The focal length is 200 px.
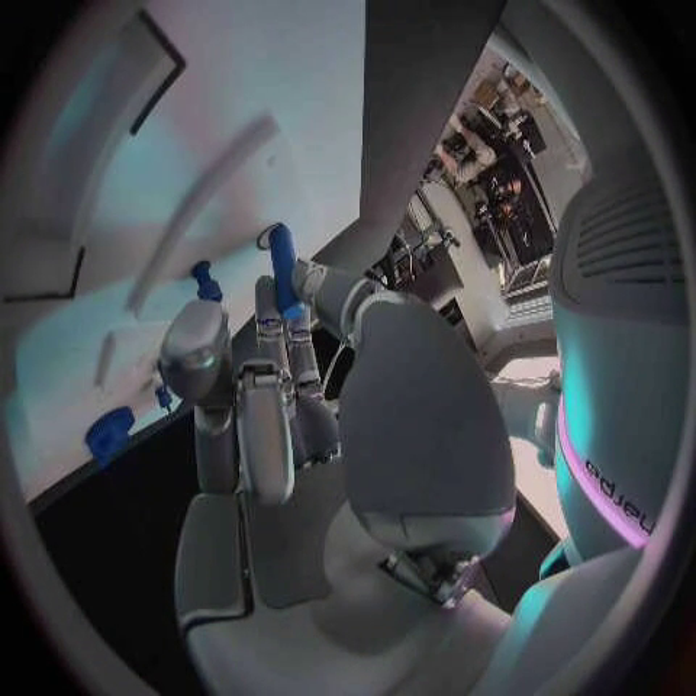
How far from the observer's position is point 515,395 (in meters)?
0.290

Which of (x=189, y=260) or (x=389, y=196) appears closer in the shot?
(x=189, y=260)

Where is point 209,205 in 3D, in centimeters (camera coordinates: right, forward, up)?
(-6.0, 6.6, 5.0)

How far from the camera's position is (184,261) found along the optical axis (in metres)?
0.078

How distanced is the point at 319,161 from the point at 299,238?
66 mm

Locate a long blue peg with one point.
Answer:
(283, 267)

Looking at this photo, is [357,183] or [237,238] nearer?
[237,238]

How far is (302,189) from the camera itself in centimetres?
10.9

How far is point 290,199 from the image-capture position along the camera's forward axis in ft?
0.354

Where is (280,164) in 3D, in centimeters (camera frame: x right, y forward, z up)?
(-3.2, 8.1, 7.5)

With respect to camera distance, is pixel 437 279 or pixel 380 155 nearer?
pixel 380 155

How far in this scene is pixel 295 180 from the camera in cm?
9.7

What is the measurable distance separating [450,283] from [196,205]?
162.8 cm

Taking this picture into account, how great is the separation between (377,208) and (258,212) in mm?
187

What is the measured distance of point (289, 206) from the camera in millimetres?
113

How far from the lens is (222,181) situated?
6.3 centimetres

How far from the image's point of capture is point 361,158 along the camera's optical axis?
0.123 m

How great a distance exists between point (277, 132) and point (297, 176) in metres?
0.033
